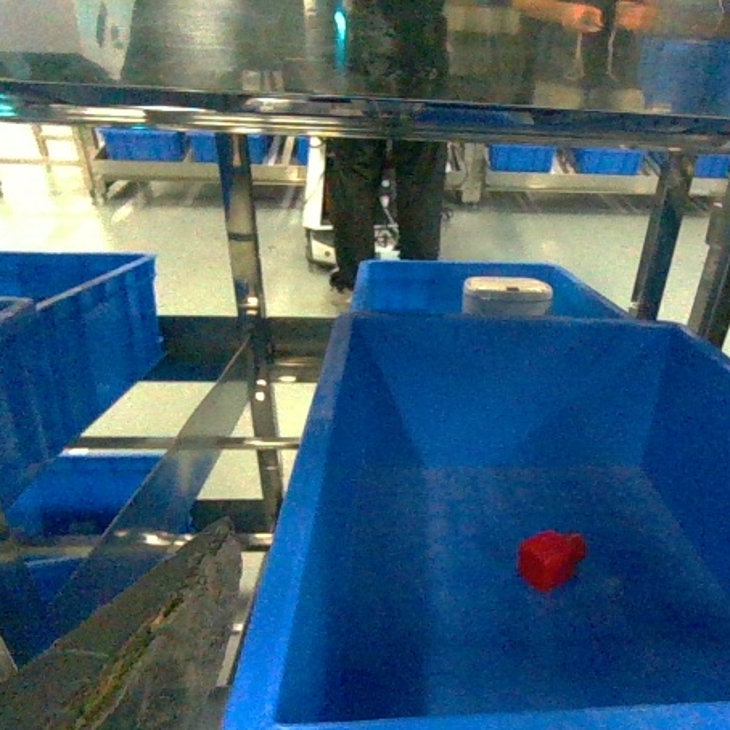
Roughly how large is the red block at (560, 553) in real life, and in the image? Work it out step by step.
Actual span ≈ 5.9 cm
Edges: (522, 573), (583, 542)
Span in the image = √((583 - 522)² + (573 - 542)²) = 68 px
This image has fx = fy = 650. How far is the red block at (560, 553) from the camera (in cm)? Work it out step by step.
Distance = focal length · actual span / span in the image = 650 · 5.9 / 68 = 56.4 cm
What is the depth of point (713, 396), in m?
0.574
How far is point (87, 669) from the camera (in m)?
0.068
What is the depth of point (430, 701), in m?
0.438
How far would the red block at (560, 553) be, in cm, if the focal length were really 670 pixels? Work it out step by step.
Distance = focal length · actual span / span in the image = 670 · 5.9 / 68 = 58.1 cm
